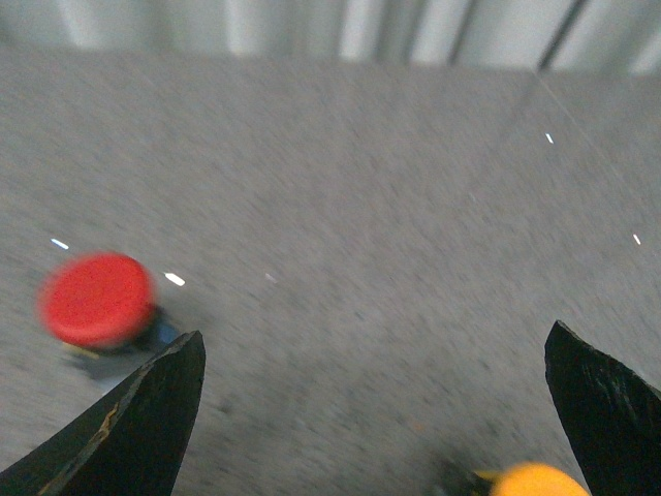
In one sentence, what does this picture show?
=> It shows a grey surface with a red-capped part on the left and an orange-capped part at the bottom edge, seen between two black gripper fingers.
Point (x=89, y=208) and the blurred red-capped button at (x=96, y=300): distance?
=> ~146 mm.
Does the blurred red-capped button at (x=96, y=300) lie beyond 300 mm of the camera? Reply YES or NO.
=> NO.
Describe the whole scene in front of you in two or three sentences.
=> Your two black gripper fingers reach in from the lower left and lower right over a speckled grey surface. A blurry part with a round red cap sits on the left, partly behind the left finger, and a part with a round orange cap is cut off by the bottom edge near the right finger. A pale, ridged backdrop runs along the top, and a few small white marks are scattered over the surface.
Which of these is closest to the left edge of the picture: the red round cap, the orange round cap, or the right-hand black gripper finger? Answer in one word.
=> Red
